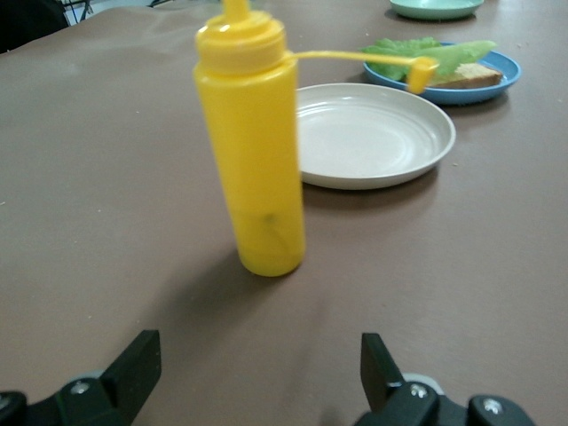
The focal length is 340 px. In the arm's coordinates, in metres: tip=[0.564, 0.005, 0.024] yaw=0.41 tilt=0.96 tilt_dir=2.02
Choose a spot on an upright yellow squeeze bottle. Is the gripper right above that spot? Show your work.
Upright yellow squeeze bottle: at (250, 146)
Going straight down, the gripper lands at: (269, 367)
Gap right in the image ≈ -0.002 m
Gap up in the image ≈ 0.066 m
Image right, in the arm's axes = (cos(yaw), sin(yaw)) = (cos(0.41), sin(0.41)) = (0.917, 0.399)
Image up, in the arm's axes = (-sin(yaw), cos(yaw)) = (-0.399, 0.917)
Move = gap right × image right + gap up × image up = -0.002 × (0.917, 0.399) + 0.066 × (-0.399, 0.917) = (-0.028, 0.060) m
Target = tip + move = (0.564, 0.005) + (-0.028, 0.060) = (0.536, 0.065) m
Length of the move = √((-0.028)² + 0.060²) = 0.066 m
Lined up (within 0.02 m)? 0.066 ≥ 0.02, so no
